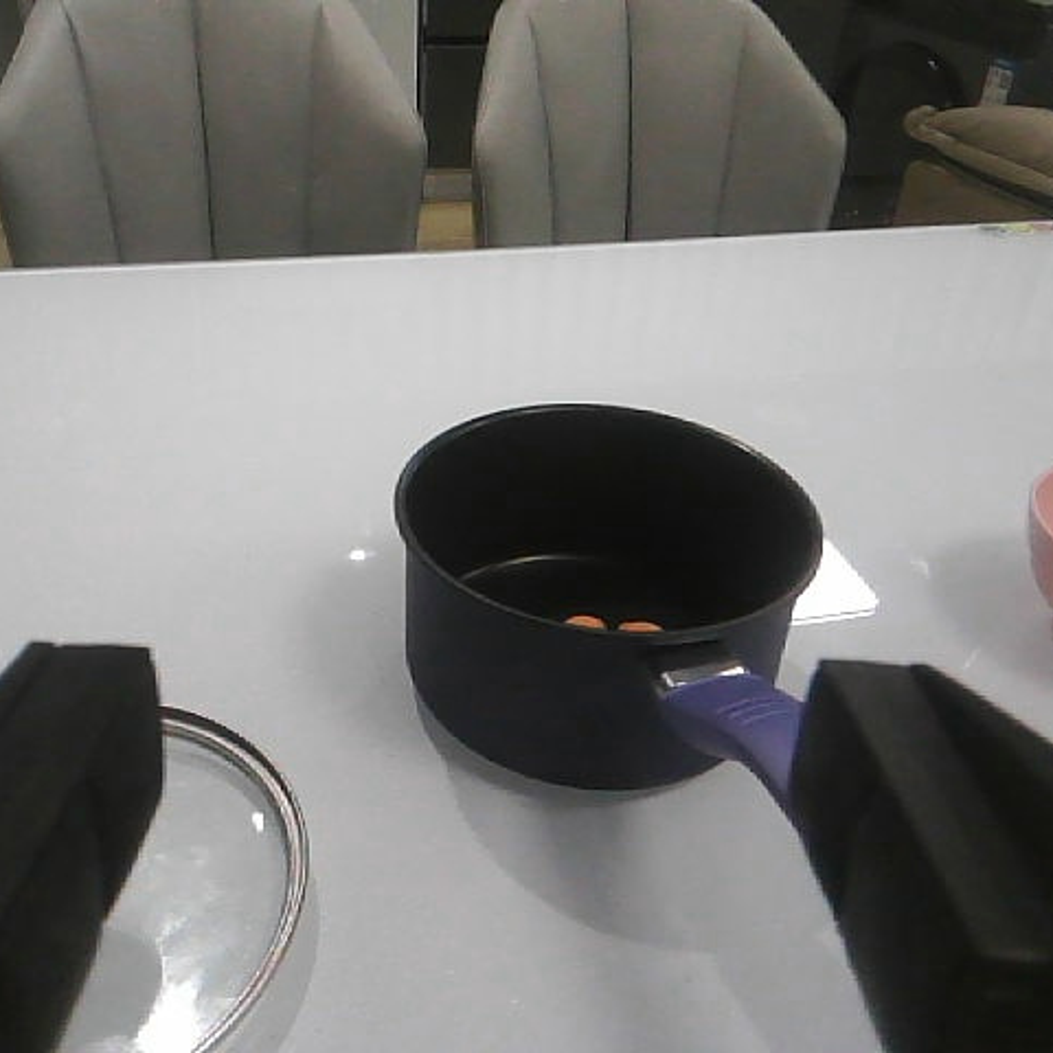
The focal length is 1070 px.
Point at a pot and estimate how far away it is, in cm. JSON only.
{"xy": [635, 521], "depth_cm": 50.7}
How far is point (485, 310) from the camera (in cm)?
82.1
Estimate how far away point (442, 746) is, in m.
0.43
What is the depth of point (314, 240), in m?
1.31
